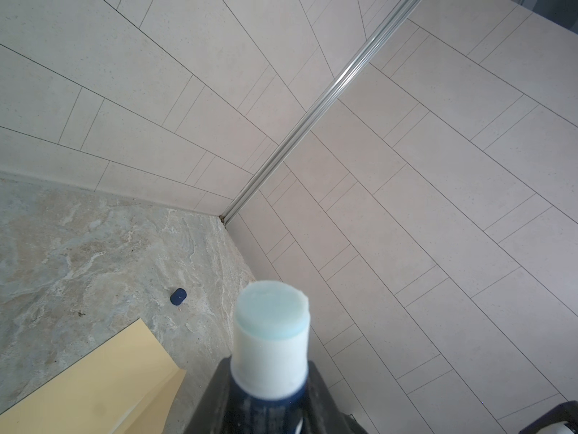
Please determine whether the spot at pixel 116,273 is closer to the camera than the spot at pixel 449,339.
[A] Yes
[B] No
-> A
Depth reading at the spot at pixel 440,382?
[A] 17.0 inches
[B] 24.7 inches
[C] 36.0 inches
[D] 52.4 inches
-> B
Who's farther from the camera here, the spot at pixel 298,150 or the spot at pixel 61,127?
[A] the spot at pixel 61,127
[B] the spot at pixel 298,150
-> B
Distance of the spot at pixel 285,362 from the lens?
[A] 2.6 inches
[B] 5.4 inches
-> A
